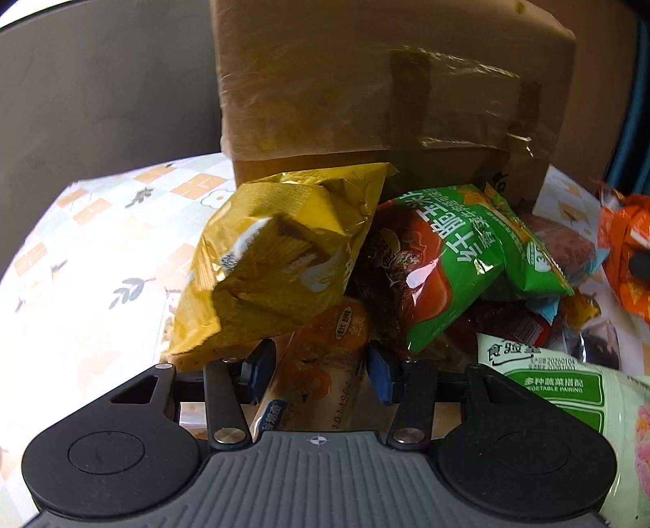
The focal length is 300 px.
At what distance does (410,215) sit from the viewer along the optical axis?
0.16 metres

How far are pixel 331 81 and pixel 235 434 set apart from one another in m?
0.18

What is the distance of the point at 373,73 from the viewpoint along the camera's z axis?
0.506 feet

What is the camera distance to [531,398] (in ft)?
0.22

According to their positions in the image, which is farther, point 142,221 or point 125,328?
point 142,221

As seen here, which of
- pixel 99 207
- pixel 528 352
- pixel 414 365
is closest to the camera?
pixel 414 365

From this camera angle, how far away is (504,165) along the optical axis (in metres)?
0.22

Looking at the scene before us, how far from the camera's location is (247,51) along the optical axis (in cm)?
13.1

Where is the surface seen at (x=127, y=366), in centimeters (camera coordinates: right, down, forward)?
(-15.9, 7.4, 20.2)

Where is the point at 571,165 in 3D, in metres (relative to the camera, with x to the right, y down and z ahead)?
(0.546, -0.242, 0.462)

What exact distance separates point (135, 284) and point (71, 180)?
0.79 metres

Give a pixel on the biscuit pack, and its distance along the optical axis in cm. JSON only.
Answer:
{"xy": [313, 381], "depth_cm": 12.5}

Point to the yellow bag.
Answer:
(279,256)

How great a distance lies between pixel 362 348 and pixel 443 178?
0.541ft

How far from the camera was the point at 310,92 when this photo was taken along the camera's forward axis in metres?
0.16

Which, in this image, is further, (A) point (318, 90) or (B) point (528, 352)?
(A) point (318, 90)

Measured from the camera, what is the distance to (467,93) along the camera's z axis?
0.544ft

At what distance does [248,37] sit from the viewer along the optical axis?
0.12 metres

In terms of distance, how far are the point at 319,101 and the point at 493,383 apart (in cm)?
17.6
